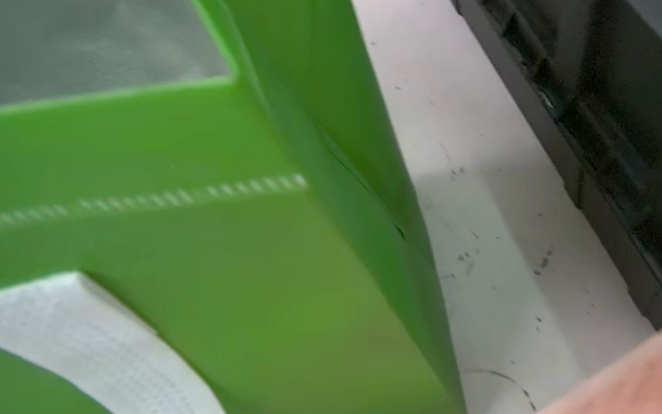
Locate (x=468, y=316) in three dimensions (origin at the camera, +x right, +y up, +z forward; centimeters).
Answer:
(7.9, -5.8, 29.1)

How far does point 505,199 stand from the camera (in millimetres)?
314

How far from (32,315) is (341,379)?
3.50 inches

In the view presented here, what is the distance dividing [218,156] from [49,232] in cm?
3.2

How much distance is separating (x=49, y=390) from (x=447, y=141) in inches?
10.09

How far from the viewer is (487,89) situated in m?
0.357

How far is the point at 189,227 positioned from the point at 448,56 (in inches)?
12.46

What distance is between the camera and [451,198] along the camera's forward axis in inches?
12.90

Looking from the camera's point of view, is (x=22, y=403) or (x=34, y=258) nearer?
(x=34, y=258)

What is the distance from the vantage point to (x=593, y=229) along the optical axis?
277 mm

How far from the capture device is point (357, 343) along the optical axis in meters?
0.159

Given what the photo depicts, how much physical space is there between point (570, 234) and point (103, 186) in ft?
0.855

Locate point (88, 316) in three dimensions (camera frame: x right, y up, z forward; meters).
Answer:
(-0.045, -0.019, 0.124)

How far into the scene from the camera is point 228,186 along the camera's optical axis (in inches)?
3.98

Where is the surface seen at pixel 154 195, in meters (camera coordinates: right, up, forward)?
(-0.028, 0.002, 0.102)

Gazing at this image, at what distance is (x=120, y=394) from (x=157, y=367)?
0.040 ft

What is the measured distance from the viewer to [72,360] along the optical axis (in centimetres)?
13.5

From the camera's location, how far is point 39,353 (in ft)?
0.433

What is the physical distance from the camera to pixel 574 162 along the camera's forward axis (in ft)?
0.829
